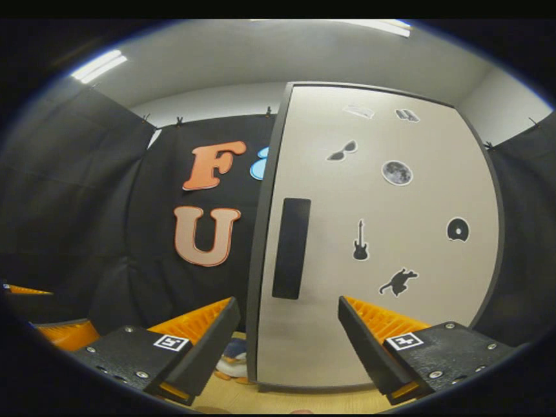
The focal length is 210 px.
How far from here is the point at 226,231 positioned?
80.8cm

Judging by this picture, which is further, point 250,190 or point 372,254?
point 250,190

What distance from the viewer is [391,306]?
21.6cm

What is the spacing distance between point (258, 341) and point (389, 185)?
1.031 feet

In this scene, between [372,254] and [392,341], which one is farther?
[372,254]

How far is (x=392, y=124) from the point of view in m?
0.289

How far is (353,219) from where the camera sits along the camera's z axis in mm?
257

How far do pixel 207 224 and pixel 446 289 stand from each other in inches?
32.58

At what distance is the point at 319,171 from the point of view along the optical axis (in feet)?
0.940

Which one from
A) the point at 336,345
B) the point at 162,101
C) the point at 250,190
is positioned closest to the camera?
the point at 336,345

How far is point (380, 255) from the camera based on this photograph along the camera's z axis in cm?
24.0

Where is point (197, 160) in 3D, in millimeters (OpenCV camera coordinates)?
(-372, -255, 878)

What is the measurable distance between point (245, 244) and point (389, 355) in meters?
0.763

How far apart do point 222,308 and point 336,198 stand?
210 millimetres

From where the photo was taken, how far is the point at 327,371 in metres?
0.204

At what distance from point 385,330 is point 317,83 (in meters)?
0.453

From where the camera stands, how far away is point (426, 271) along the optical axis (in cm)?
21.9

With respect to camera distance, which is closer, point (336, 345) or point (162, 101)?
point (336, 345)

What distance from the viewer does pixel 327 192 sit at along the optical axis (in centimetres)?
27.4

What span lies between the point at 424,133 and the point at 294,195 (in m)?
0.266

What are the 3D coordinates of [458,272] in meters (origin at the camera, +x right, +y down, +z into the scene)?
(0.269, 0.102, 0.204)

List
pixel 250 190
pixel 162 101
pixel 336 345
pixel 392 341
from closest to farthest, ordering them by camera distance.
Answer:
pixel 392 341
pixel 336 345
pixel 250 190
pixel 162 101

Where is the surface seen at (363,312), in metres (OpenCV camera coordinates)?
(0.055, 0.076, 0.109)
